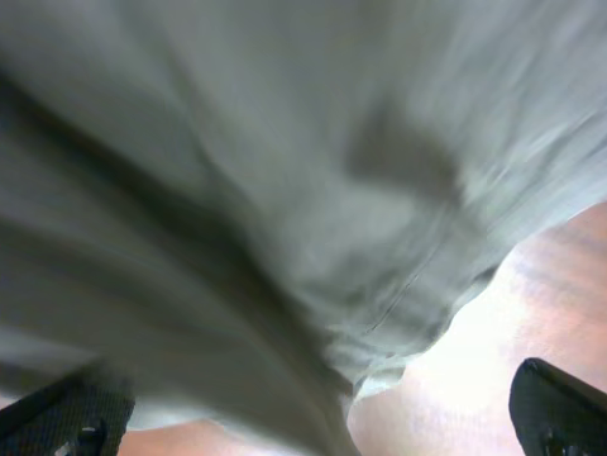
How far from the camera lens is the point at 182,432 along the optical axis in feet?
0.781

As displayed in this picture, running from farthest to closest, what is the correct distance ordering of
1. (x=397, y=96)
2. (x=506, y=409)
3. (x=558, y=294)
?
(x=506, y=409), (x=558, y=294), (x=397, y=96)

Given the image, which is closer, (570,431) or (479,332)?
(570,431)

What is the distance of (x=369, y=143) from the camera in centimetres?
11.5

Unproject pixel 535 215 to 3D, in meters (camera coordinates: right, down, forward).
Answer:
(0.080, -0.004, 0.137)

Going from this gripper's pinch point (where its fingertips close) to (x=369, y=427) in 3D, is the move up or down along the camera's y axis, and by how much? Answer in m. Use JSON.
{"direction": "down", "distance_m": 0.081}

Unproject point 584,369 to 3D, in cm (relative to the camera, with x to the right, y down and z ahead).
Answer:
(14.4, 7.2, 20.2)

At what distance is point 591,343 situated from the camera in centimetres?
18.8

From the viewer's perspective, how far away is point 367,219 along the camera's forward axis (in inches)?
5.07

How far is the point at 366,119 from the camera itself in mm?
111

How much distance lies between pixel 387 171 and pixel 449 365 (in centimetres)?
12.3

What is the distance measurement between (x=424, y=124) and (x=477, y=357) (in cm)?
13.2

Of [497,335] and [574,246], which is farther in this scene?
[497,335]

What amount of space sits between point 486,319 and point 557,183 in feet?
0.240

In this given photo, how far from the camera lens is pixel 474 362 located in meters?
0.197

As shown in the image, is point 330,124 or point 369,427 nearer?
point 330,124

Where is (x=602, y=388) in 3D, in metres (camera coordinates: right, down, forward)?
(0.162, 0.086, 0.213)

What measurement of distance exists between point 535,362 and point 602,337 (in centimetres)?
13.6

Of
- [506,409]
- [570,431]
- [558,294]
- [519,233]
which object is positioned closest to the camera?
[570,431]

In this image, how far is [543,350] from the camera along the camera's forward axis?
19.1cm

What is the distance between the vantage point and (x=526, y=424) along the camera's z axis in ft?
0.285

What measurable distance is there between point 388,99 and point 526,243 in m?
0.082

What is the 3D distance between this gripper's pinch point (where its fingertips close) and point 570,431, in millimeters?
50

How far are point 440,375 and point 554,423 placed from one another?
0.433 ft

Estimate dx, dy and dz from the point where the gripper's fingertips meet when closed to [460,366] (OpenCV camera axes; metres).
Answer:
(0.074, 0.034, 0.103)

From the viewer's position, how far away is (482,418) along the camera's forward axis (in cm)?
23.1

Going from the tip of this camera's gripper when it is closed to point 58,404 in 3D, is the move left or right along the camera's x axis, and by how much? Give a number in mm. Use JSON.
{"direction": "left", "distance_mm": 46}
